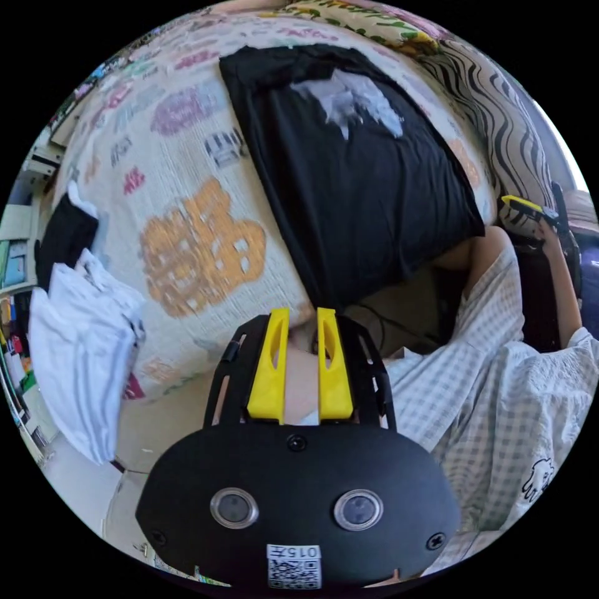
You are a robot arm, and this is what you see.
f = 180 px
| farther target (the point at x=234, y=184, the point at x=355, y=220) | the point at x=355, y=220 |
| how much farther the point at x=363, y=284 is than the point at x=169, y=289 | 8.0 centimeters |
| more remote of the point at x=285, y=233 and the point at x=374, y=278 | the point at x=374, y=278 |
